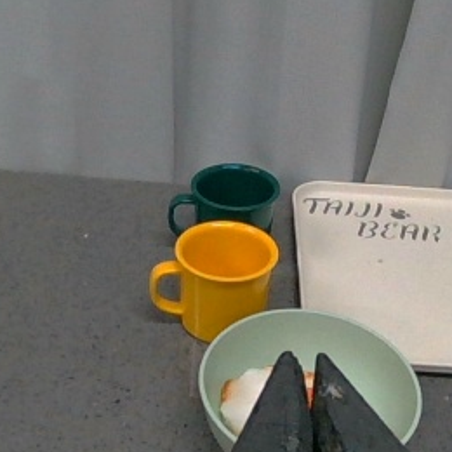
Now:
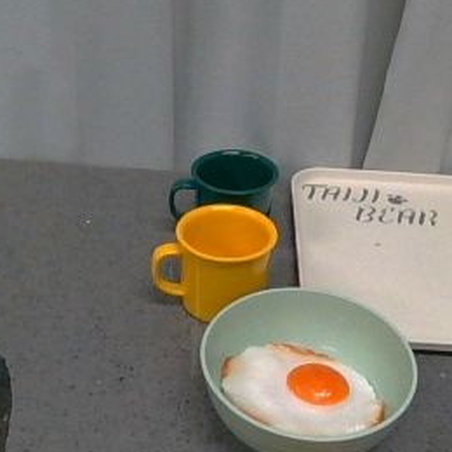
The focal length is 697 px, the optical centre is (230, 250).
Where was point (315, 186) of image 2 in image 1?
[317, 200]
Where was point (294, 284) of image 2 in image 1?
[295, 302]
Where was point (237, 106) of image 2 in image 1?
[238, 119]
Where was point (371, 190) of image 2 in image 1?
[373, 204]
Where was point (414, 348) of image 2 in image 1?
[417, 371]
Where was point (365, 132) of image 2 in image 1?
[368, 145]
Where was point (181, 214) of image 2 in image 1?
[181, 231]
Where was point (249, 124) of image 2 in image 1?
[250, 136]
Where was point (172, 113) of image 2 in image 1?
[173, 125]
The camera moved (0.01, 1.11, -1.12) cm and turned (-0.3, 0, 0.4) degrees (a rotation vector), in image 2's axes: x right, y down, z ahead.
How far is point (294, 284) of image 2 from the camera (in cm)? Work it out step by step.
Same point in image 1: (295, 302)
Lens distortion: small
With the camera's turn undone = (295, 302) rotated by (0.3, 0, -0.4) degrees = (295, 298)
Disparity in y = 298 - 284 = 14 px
Pixels from centre = 298 - 250 = 48 px
Depth = (focal length * move down - pixels from centre * move ahead) / disparity = (697 * 1.11 - 48 * (-1.12)) / 14 = (773.67 - (-53.76)) / 14 = 827.43 / 14 = 59.1 cm
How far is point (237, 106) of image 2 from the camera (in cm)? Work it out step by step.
Same point in image 1: (238, 119)
Lens distortion: small
With the camera's turn undone = (238, 119) rotated by (0.3, 0, -0.4) degrees = (237, 115)
Disparity in y = 115 - 106 = 9 px, too small to triangulate
Estimated depth: about 71.2 cm
